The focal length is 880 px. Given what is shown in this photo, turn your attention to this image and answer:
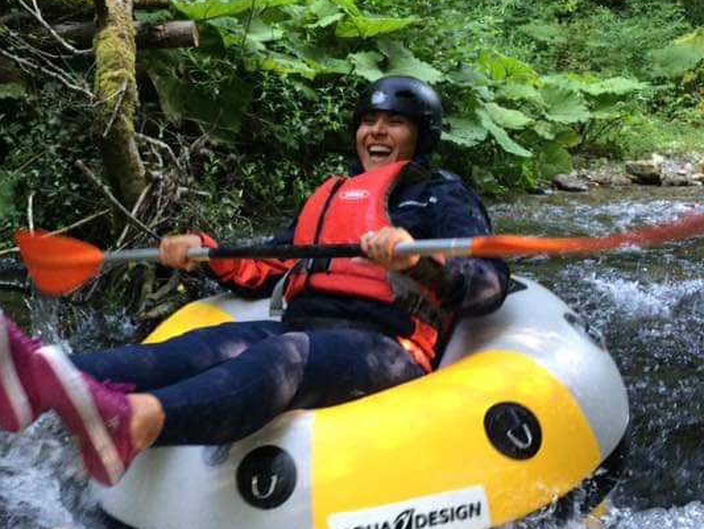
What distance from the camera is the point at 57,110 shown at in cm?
433

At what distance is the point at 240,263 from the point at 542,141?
566cm

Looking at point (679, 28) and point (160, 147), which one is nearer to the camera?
point (160, 147)

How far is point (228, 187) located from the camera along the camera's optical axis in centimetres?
528

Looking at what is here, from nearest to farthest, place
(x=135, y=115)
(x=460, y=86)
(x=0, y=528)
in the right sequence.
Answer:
(x=0, y=528) → (x=135, y=115) → (x=460, y=86)

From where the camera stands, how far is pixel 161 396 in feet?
5.87

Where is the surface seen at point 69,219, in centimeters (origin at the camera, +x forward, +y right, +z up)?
(448, -147, 23)

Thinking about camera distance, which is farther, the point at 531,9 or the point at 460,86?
the point at 531,9

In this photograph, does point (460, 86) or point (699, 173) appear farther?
point (699, 173)

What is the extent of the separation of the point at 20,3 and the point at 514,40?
7.40m

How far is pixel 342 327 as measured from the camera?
2.40 m

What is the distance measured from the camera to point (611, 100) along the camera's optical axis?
907 centimetres

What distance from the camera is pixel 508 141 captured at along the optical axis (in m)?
6.81

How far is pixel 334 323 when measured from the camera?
7.97 ft

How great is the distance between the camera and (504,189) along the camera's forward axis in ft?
24.1

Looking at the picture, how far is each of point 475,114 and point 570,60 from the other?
4.88m

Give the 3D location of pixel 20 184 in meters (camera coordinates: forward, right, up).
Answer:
(4.71, -1.82, 0.44)

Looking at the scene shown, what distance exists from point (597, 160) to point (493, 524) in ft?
24.4

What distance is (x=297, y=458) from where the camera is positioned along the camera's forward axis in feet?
6.38

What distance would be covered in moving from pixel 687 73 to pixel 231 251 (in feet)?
34.7

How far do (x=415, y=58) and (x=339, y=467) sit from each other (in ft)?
16.9

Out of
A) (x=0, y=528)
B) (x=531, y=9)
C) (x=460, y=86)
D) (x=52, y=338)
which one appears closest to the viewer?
(x=0, y=528)

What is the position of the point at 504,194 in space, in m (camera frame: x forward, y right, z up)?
(7.30, 1.22, 0.55)
